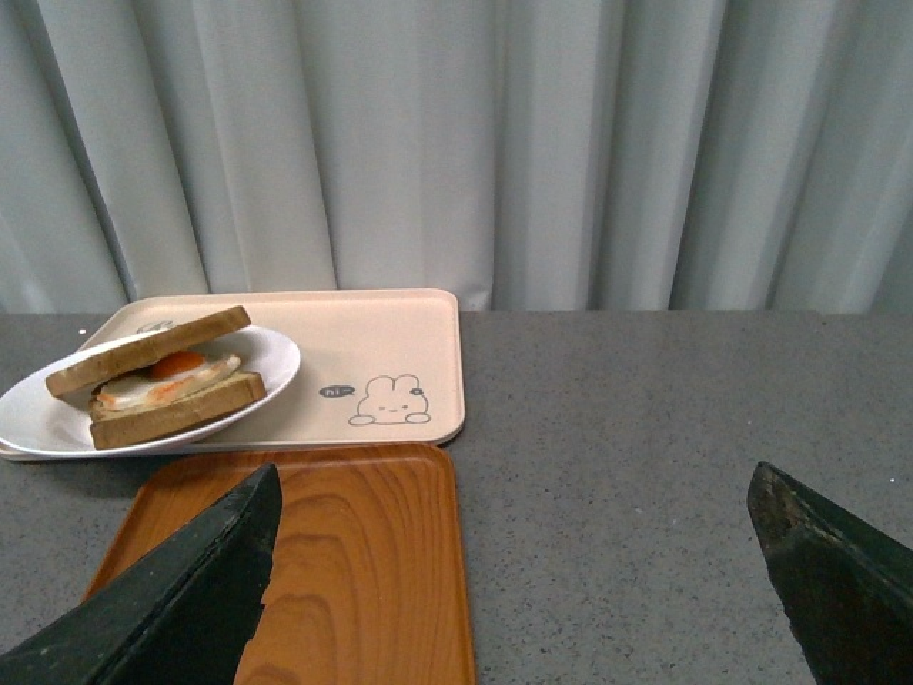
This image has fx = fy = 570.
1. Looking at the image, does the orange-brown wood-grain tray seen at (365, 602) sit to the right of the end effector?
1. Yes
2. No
2.
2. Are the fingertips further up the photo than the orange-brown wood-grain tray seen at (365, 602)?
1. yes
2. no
1.
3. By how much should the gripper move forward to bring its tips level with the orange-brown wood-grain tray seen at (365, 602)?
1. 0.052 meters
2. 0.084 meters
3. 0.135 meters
3.
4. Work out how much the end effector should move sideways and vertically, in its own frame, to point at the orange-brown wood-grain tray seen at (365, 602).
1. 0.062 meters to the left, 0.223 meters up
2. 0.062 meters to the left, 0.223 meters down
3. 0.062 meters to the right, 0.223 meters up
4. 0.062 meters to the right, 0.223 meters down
2.
